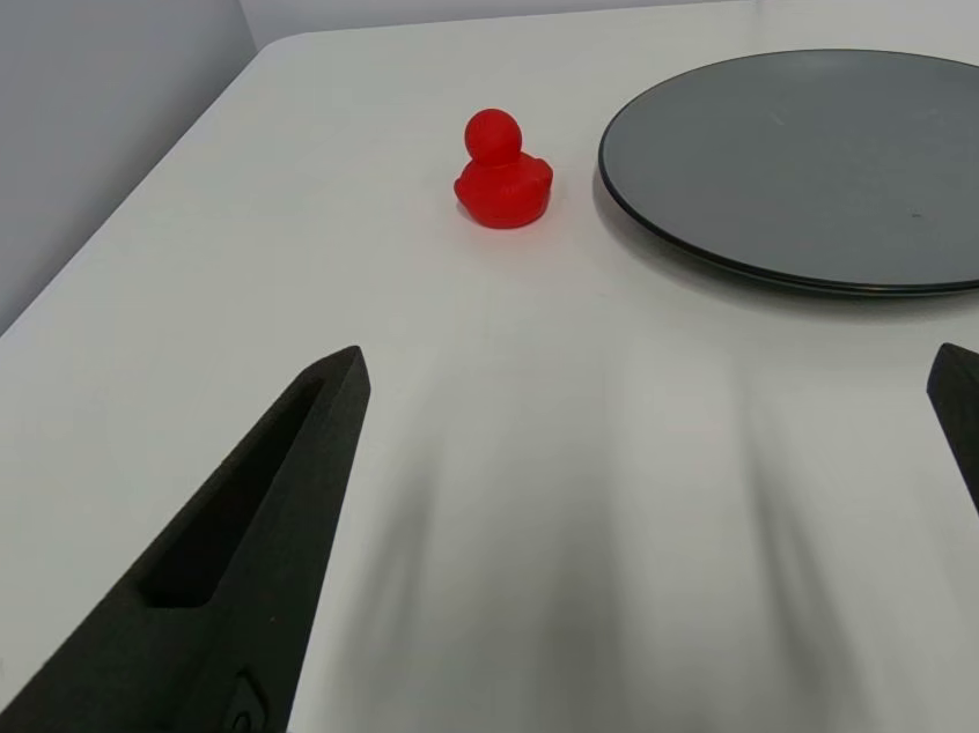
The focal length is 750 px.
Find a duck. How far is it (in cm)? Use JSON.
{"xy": [502, 175], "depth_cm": 33.4}
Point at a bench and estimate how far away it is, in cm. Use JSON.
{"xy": [198, 323], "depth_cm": 30.8}
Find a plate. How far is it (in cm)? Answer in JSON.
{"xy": [868, 167], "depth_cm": 34.8}
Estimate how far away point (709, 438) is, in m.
0.24
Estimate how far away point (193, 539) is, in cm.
8.2
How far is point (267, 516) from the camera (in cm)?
8.4
